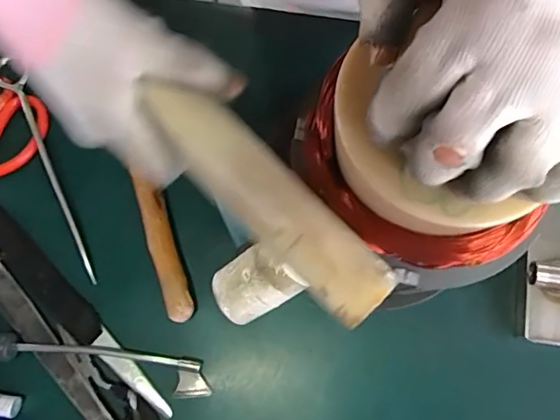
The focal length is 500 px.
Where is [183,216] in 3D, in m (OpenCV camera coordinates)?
(-0.081, 0.005, 0.436)

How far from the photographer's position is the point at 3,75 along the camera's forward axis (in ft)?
1.494

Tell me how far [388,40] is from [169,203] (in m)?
0.290

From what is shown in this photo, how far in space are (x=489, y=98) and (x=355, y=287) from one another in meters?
0.118

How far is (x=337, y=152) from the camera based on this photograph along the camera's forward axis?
0.870ft

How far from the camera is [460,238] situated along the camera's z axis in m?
0.251

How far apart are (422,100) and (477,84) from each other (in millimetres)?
19

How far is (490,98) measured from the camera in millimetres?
154

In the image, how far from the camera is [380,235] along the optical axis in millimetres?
262

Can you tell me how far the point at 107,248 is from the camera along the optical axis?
43.5 centimetres

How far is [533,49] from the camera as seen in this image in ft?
0.503

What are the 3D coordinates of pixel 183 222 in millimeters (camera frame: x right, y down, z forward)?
(-81, 10, 435)

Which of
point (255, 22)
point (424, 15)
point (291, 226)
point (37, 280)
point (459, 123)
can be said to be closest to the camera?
point (459, 123)

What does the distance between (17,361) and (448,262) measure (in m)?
0.343

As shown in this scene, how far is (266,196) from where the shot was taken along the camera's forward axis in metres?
0.247

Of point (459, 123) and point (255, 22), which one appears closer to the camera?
point (459, 123)

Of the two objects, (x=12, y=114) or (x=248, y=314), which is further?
(x=12, y=114)

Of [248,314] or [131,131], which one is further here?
[248,314]

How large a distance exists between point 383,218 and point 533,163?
0.363 feet

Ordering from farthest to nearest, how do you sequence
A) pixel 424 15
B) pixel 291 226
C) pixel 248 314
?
pixel 248 314 > pixel 291 226 > pixel 424 15

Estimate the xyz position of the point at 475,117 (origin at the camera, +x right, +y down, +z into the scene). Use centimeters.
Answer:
(6.4, -3.0, 15.6)

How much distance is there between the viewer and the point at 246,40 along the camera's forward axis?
0.463m

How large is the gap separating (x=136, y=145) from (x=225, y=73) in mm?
63
